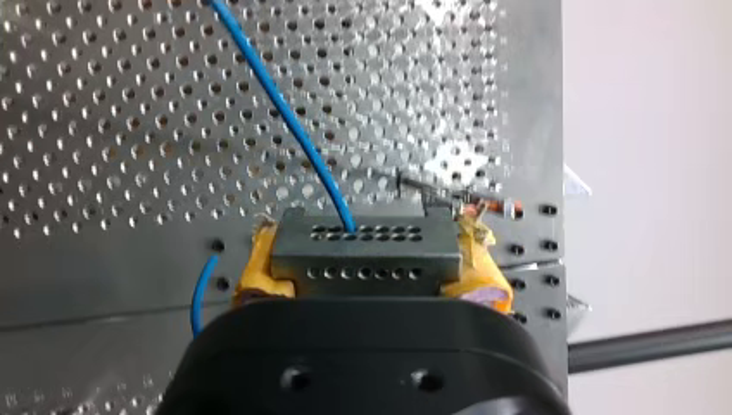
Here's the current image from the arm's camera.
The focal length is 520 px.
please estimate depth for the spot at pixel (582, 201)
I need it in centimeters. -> 45.7 centimeters
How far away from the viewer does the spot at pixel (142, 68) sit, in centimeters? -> 36.9 centimeters
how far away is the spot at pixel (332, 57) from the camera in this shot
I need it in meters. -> 0.388 meters
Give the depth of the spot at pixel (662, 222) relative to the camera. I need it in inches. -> 18.7 inches
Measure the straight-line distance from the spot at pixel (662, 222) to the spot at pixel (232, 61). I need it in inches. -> 15.7 inches
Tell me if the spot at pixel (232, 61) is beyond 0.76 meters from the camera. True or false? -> false
